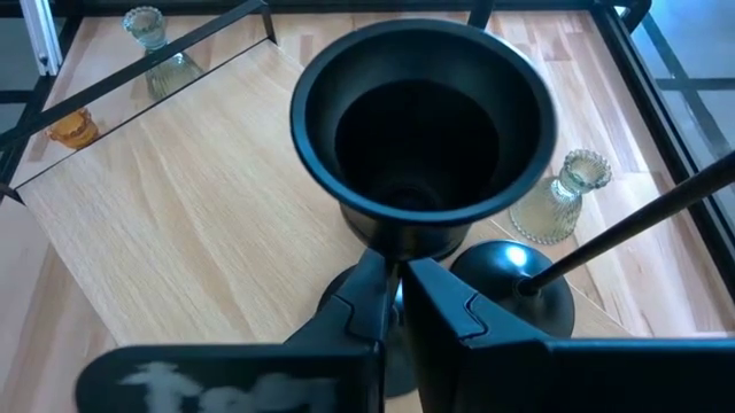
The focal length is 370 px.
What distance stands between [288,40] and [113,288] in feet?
1.318

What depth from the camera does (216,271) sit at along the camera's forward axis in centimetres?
20.9

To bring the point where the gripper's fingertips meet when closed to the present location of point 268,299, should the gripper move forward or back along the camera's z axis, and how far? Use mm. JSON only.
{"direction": "forward", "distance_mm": 93}

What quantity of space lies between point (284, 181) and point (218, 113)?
75 mm

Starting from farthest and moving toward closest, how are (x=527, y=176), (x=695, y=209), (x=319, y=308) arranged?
(x=695, y=209) → (x=319, y=308) → (x=527, y=176)

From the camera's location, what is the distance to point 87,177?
9.24 inches

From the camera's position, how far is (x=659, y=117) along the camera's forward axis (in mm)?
433

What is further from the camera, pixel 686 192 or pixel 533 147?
pixel 686 192

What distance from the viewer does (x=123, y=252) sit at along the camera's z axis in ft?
0.697

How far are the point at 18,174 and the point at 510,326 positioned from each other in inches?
20.54

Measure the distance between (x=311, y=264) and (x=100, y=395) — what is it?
0.584 ft

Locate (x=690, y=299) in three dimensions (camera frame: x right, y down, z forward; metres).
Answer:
(0.310, 0.093, 0.352)

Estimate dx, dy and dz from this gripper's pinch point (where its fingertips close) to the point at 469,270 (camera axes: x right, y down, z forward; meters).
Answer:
(0.044, 0.017, 0.089)

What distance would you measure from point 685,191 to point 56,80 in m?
0.610

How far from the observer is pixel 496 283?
0.614ft

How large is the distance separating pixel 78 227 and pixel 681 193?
0.279m

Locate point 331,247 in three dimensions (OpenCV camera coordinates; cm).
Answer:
(-2.0, 2.6, 21.6)

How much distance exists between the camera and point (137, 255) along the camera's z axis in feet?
0.697

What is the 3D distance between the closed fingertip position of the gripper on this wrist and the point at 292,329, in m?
0.110

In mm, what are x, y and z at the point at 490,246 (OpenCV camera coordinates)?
(69, 24, 205)

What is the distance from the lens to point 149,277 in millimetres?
207

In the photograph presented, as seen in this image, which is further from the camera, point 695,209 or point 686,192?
point 695,209

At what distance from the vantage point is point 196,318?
19.7 cm

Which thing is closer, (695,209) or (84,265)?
(84,265)

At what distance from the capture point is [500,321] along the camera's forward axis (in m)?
0.065

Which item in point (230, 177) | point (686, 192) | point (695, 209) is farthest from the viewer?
point (695, 209)

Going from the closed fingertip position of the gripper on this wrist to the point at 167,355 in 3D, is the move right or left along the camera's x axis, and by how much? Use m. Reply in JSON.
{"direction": "left", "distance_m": 0.029}
